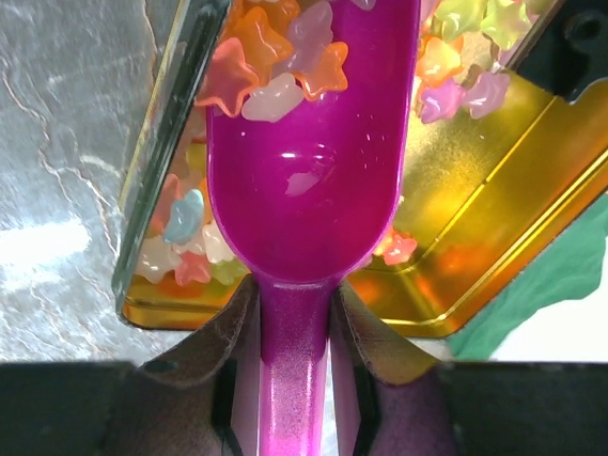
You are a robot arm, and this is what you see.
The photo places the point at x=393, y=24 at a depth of 11 cm.
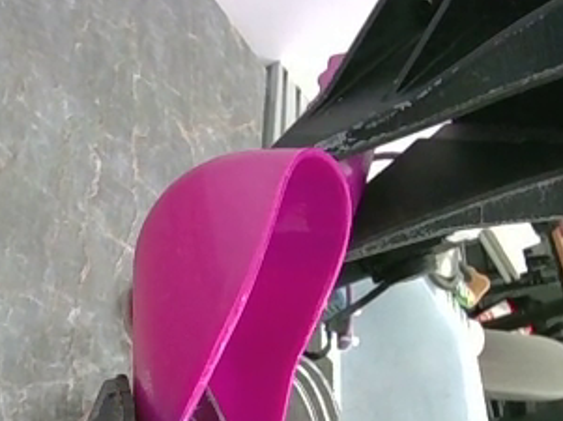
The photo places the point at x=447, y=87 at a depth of 20 cm.
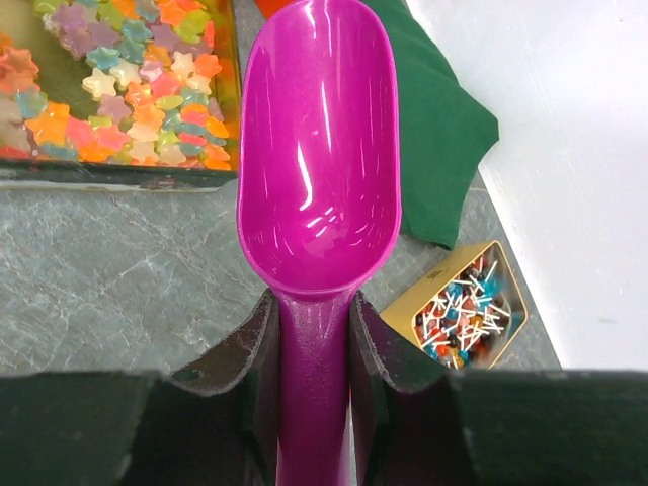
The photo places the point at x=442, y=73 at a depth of 51 cm.
